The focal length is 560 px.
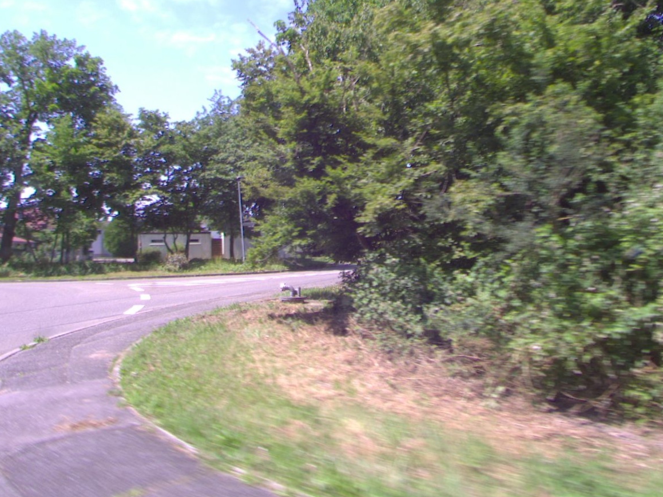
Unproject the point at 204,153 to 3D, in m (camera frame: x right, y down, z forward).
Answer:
(-8.07, -5.80, 35.55)

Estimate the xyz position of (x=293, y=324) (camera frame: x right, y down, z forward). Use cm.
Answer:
(-70, 131, 1005)

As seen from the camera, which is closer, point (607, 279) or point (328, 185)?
point (607, 279)

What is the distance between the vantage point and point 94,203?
3559 centimetres

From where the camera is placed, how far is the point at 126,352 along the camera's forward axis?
23.4ft

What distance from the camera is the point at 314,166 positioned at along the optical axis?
11.3 metres

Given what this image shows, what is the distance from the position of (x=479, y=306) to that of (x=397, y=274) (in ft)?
6.50

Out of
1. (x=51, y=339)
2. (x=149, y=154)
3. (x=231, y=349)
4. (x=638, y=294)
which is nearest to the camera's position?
(x=638, y=294)

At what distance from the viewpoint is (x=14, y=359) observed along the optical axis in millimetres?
7081

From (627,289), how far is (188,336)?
19.9 feet

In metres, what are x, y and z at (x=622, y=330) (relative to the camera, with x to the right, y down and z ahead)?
(3.20, 0.87, 6.22)

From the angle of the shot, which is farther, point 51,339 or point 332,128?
point 332,128

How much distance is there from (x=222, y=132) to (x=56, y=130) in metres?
10.3

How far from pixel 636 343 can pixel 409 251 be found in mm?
4766

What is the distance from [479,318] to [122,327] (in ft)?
19.5

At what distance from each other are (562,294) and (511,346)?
39.5 inches

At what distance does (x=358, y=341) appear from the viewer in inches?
357

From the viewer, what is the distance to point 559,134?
7.24 metres

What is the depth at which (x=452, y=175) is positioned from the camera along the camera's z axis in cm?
1055

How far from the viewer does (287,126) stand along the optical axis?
11615 mm

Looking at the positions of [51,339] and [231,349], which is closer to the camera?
[231,349]

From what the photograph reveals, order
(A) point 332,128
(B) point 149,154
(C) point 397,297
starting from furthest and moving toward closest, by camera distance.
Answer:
(B) point 149,154 > (A) point 332,128 > (C) point 397,297

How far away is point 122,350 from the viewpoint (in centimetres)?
720
